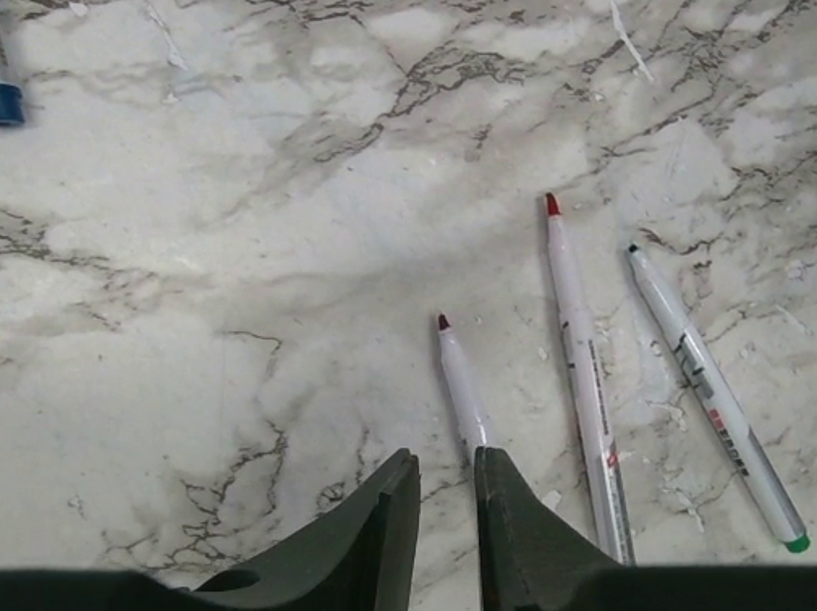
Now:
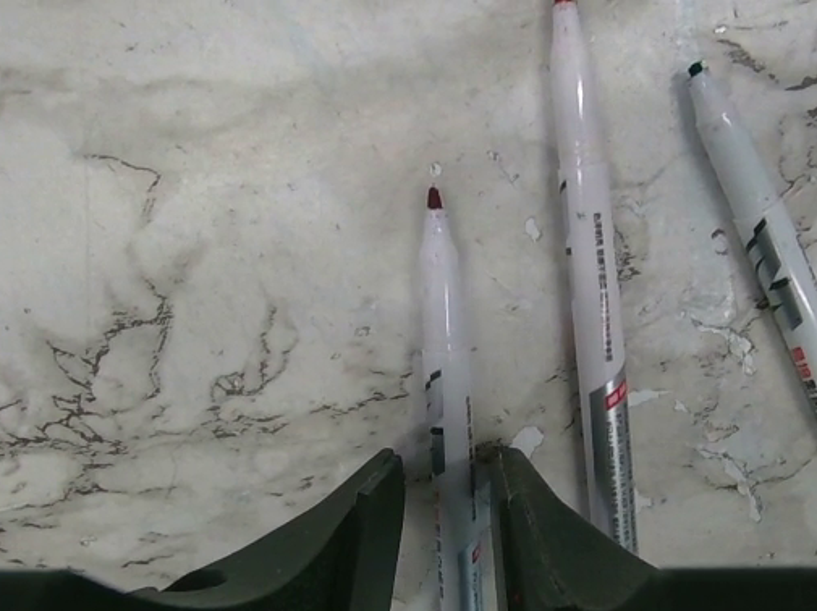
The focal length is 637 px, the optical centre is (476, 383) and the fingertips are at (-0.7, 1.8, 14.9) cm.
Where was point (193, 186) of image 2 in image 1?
[306, 347]
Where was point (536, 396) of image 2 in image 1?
[554, 468]
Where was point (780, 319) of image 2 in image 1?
[699, 393]
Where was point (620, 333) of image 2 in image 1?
[609, 415]
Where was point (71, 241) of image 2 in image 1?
[208, 398]
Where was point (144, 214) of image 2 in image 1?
[268, 371]
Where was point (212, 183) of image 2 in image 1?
[321, 343]
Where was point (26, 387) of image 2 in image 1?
[160, 521]
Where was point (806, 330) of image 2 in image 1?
[717, 398]
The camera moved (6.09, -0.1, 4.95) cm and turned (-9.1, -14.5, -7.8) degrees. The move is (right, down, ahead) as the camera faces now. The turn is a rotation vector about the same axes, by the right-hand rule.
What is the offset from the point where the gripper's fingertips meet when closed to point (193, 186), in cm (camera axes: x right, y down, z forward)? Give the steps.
In image 1: (306, 347)
Lens distortion: small
With the camera's turn undone = (306, 347) rotated by (9.1, 14.5, 7.8) degrees = (482, 235)
Parallax in x = 482 - 193 = 289 px
Pixels from centre = 482 - 476 = 6 px
Depth = (focal length * move right - pixels from centre * move ahead) / parallax = (637 * 6.09 - 6 * 4.95) / 289 = (3879.33 - 29.7) / 289 = 3849.63 / 289 = 13.3 cm
Right of the camera = (x - centre x) * depth / focal length = (193 - 476) * 13.3 / 637 = -5.9 cm
Down from the camera = (y - centre y) * depth / focal length = (186 - 383) * 13.3 / 637 = -4.1 cm
From the fingertips = (right, down, depth) - fingertips = (-5.9, -4.1, 13.3) - (-0.7, 1.8, 14.9) = (-5.2, -5.9, -1.6) cm
Between the fingers? no
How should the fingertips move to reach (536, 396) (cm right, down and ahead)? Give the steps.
In image 1: (554, 468)
Lens distortion: small
With the camera's turn undone = (554, 468) rotated by (9.1, 14.5, 7.8) degrees = (718, 390)
Parallax in x = 718 - 536 = 182 px
Pixels from centre = 718 - 476 = 242 px
Depth = (focal length * move right - pixels from centre * move ahead) / parallax = (637 * 6.09 - 242 * 4.95) / 182 = (3879.33 - 1197.9) / 182 = 2681.43 / 182 = 14.7 cm
Right of the camera = (x - centre x) * depth / focal length = (536 - 476) * 14.7 / 637 = 1.4 cm
Down from the camera = (y - centre y) * depth / focal length = (396 - 383) * 14.7 / 637 = 0.3 cm
From the fingertips = (right, down, depth) - fingertips = (1.4, 0.3, 14.7) - (-0.7, 1.8, 14.9) = (2.1, -1.5, -0.2) cm
Between the fingers? maybe
